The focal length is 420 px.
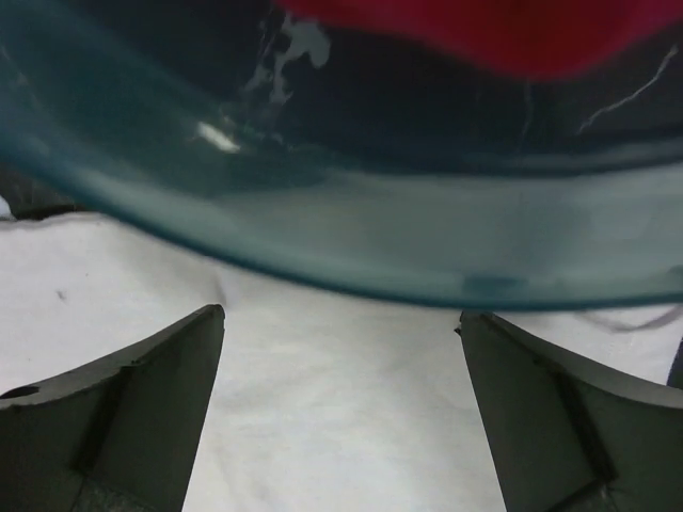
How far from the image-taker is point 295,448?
0.216 metres

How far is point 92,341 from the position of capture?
0.579ft

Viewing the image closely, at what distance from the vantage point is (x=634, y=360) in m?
0.160

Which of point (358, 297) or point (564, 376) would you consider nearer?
point (564, 376)

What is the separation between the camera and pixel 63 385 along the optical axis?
78 millimetres

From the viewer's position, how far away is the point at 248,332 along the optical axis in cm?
16.6

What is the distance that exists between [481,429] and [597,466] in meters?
0.134

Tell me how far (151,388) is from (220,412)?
0.385 feet

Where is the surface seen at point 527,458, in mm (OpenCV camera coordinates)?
(42, 46, 96)

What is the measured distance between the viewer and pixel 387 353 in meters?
0.167

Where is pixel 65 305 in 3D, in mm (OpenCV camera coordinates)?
(-111, 18, 164)

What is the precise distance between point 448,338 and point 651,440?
0.103 meters

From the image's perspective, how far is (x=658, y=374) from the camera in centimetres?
16.4

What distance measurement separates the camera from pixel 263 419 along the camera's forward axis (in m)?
0.202

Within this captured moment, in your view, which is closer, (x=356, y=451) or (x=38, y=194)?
(x=38, y=194)

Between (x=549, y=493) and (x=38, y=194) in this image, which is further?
(x=38, y=194)

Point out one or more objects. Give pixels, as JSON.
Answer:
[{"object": "tub wall", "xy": [372, 241]}]

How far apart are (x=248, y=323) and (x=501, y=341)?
0.311ft
